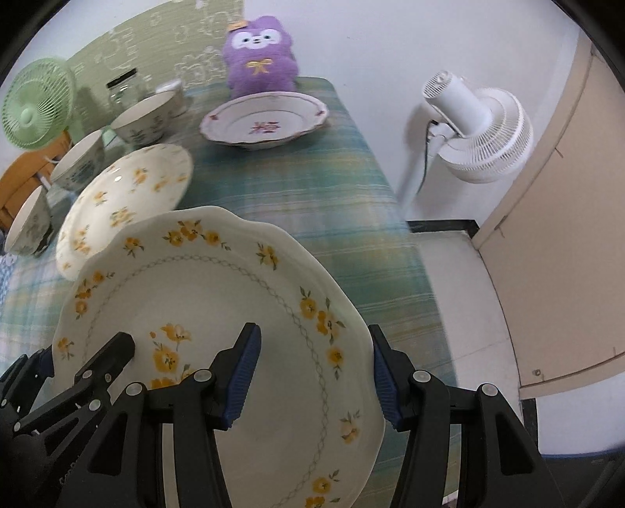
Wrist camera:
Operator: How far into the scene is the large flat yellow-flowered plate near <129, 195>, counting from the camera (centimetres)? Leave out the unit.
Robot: 23.4
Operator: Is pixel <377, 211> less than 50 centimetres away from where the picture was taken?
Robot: Yes
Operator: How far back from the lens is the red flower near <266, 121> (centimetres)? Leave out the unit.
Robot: 30.7
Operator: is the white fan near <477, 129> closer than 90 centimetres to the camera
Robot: Yes
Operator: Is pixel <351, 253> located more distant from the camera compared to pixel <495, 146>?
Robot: No
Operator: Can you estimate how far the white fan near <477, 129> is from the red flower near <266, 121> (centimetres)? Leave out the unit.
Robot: 45.6
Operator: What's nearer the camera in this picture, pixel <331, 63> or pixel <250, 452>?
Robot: pixel <250, 452>
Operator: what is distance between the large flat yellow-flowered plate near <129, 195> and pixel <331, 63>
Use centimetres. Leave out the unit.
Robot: 51.5
